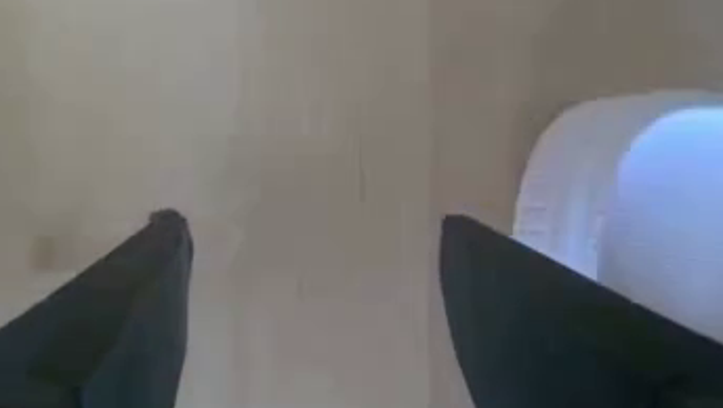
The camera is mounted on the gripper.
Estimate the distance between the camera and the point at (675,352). About 7.1 cm.
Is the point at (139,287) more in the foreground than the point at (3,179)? yes
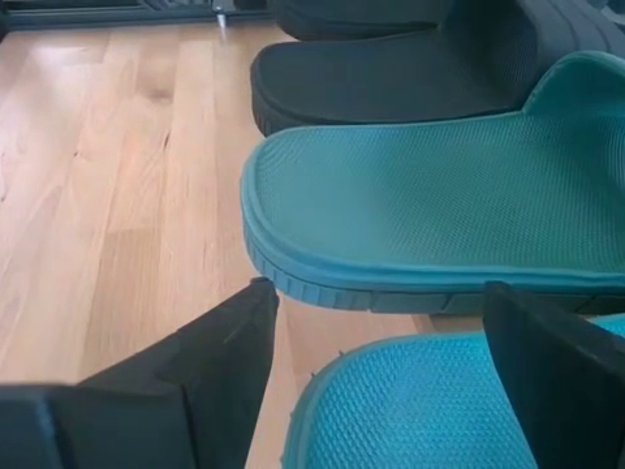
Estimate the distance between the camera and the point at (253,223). About 14.8 cm.
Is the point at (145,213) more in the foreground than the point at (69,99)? yes
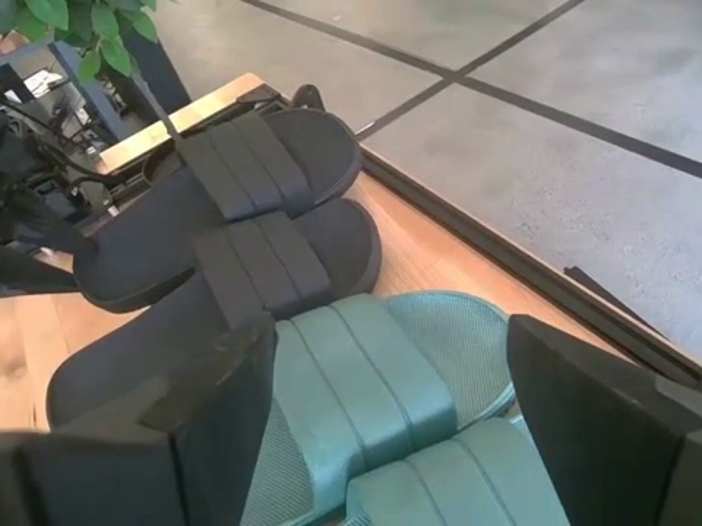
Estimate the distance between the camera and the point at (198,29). About 365.4 cm.
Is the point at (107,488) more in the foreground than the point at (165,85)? yes
